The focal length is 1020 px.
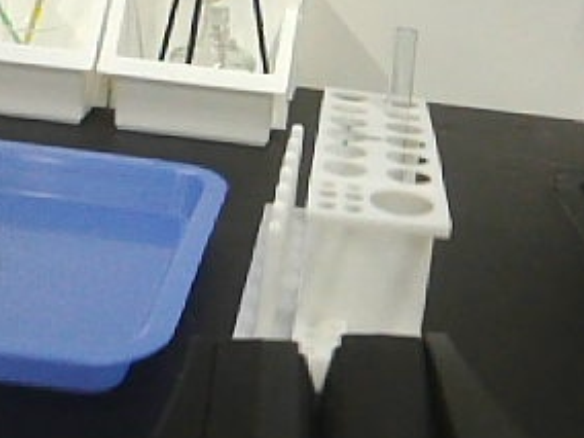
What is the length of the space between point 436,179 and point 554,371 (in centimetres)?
12.4

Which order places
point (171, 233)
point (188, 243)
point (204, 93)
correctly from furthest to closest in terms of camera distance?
point (204, 93)
point (171, 233)
point (188, 243)

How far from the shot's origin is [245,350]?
11.1 centimetres

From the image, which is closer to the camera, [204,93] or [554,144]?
[204,93]

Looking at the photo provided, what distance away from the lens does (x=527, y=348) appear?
57.1cm

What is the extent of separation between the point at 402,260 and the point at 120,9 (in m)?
0.420

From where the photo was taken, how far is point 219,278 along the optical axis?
0.611 meters

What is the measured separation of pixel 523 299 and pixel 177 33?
1.458 ft

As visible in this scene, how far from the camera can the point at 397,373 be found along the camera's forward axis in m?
0.109

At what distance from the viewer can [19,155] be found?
686 millimetres

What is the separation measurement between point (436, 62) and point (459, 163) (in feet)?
0.661

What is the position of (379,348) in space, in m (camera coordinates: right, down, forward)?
(0.009, 0.014, 0.112)

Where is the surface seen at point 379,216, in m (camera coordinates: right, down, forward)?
(0.041, -0.001, 0.477)

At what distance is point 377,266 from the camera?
518 mm

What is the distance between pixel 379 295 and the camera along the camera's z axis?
52.4cm

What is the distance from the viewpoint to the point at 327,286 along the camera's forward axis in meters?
0.524

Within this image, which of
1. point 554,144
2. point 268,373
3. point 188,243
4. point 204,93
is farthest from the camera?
point 554,144

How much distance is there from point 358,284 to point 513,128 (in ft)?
1.688

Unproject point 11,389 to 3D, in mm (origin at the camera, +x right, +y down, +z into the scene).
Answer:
(-130, 79, 482)

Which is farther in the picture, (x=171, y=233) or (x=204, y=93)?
(x=204, y=93)

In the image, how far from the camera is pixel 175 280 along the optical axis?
0.530 meters
